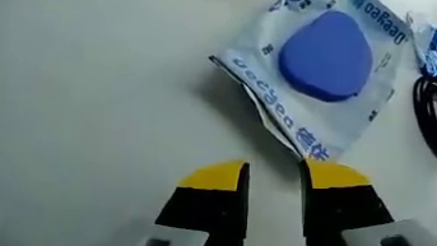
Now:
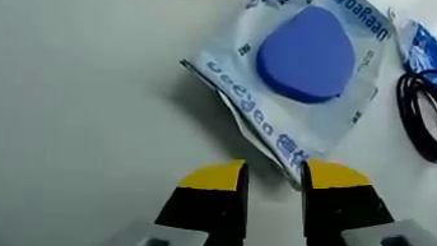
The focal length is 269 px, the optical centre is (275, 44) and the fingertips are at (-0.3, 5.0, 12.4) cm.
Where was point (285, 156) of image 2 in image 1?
[304, 149]
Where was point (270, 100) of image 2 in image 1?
[291, 96]
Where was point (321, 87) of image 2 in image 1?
[340, 86]
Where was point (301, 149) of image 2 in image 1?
[319, 143]
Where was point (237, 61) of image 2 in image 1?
[261, 60]
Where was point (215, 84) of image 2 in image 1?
[241, 79]
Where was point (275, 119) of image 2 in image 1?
[296, 113]
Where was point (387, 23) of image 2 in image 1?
[405, 27]
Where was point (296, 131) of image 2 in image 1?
[315, 126]
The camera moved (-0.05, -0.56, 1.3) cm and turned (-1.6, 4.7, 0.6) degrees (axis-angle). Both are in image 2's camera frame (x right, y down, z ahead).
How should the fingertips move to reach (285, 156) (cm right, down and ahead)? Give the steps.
Match in image 1: (304, 149)
Lens distortion: too large to triangulate
Depth by eye: about 14.5 cm
Right of the camera: about 0.6 cm
Down from the camera: about 6.5 cm
Offset = (right, down, depth) - fingertips = (0.6, 6.5, 14.5) - (-0.3, 5.0, 12.4) = (0.9, 1.5, 2.1) cm
Between the fingers? no
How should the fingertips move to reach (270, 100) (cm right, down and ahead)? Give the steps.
Match in image 1: (291, 96)
Lens distortion: small
Without the rotation = (291, 96) rotated by (1.6, -4.7, -0.6) degrees = (269, 88)
Disparity in y = 88 - 100 = -12 px
Pixels from centre = 88 - 44 = 44 px
Depth = (focal length * move down - pixels from centre * move ahead) / disparity = (269 * (-0.56) - 44 * 1.3) / (-12) = (-150.64 - 57.2) / (-12) = -207.84 / (-12) = 17.3 cm
Right of the camera = (x - centre x) * depth / focal length = (270 - 275) * 17.3 / 269 = -0.3 cm
Down from the camera = (y - centre y) * depth / focal length = (100 - 44) * 17.3 / 269 = 3.6 cm
Offset = (right, down, depth) - fingertips = (-0.3, 3.6, 17.3) - (-0.3, 5.0, 12.4) = (0.0, -1.4, 4.9) cm
Between the fingers? no
